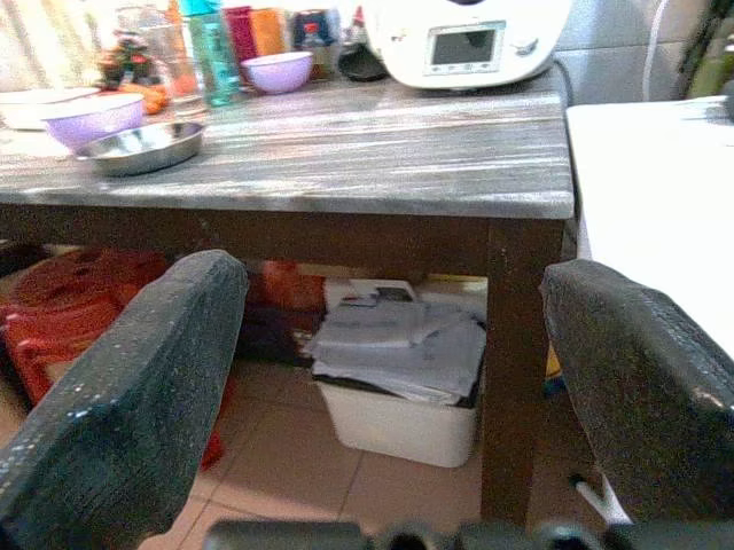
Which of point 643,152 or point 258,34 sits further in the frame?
point 258,34

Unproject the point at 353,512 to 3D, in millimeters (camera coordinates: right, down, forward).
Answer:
(-24, 465, 883)

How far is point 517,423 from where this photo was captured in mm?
507

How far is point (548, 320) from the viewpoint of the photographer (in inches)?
3.93

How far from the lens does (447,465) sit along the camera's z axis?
919 mm

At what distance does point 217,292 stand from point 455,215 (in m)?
0.309

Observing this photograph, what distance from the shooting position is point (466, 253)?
1.341ft

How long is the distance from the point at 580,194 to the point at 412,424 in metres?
0.631

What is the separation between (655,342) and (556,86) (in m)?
0.711

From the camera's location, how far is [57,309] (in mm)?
819

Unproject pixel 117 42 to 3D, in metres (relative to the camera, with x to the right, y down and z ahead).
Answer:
(-0.534, -0.485, 0.994)

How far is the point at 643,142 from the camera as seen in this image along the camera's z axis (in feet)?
1.467

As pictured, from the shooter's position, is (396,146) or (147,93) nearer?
(396,146)

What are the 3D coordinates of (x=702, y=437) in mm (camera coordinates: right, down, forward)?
(43, 21, 59)

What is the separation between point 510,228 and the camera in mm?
380

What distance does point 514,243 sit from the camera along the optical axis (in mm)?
388

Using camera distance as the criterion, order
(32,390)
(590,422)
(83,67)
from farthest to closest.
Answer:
(83,67)
(32,390)
(590,422)

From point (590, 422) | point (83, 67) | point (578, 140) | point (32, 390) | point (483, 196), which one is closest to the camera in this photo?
point (590, 422)

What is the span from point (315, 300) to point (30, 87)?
3.192 feet

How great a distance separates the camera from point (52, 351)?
82.5 centimetres

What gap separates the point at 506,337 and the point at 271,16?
823 mm

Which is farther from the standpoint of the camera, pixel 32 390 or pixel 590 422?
pixel 32 390

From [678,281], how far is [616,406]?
205 millimetres
